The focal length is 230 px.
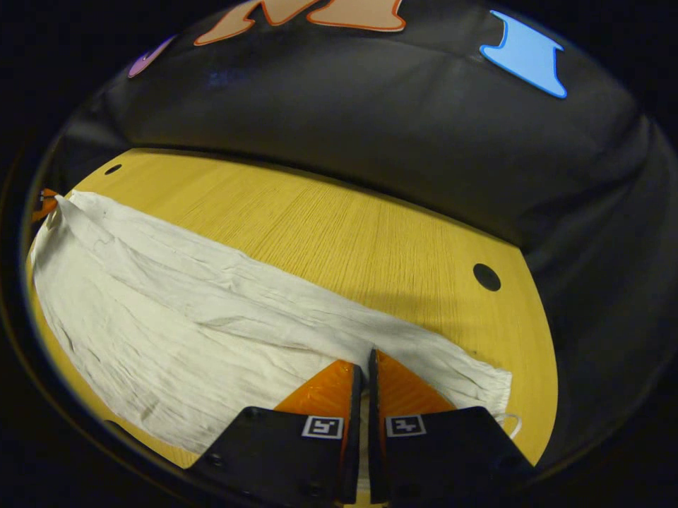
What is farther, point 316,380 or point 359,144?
point 359,144

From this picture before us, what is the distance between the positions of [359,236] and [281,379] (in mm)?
208

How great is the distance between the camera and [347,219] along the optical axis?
305 mm

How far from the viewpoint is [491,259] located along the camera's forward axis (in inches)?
12.15

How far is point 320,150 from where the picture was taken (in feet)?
0.980

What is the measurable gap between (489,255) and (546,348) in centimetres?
20.5

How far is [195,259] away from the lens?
20.6 cm

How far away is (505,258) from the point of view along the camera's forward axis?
31.9 centimetres

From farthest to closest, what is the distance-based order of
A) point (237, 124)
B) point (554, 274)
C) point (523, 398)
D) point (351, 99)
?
1. point (554, 274)
2. point (237, 124)
3. point (351, 99)
4. point (523, 398)

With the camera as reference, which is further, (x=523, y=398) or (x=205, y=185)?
(x=205, y=185)

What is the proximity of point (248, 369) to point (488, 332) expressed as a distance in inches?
10.04

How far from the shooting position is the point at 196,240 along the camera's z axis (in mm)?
223

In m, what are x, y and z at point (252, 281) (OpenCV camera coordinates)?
(-0.083, 0.028, 0.203)

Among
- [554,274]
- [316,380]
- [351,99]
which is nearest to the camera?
[316,380]

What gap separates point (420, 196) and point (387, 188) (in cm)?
5.4

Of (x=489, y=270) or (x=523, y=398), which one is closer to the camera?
(x=523, y=398)

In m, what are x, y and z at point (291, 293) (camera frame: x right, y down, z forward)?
(-0.044, 0.040, 0.201)

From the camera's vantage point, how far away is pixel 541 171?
0.222m

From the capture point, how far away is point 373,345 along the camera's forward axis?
0.557 ft

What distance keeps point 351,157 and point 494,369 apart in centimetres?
35.0

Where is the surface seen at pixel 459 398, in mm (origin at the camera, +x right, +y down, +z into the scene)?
(102, 146, 140)

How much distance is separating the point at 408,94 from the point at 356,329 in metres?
0.313

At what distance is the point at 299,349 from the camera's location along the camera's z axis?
16.1cm
